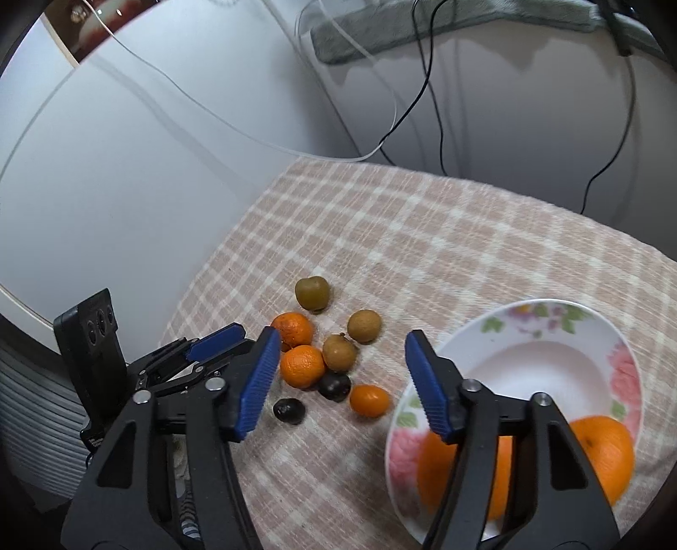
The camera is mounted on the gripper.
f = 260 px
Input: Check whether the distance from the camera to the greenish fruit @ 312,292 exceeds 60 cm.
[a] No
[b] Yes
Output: a
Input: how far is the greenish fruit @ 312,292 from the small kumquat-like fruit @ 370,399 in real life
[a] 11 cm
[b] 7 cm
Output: a
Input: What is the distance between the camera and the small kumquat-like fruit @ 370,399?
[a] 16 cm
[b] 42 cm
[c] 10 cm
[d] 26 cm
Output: a
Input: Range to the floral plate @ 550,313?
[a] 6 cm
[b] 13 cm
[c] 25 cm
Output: b
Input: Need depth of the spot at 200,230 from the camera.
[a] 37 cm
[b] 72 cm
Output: a
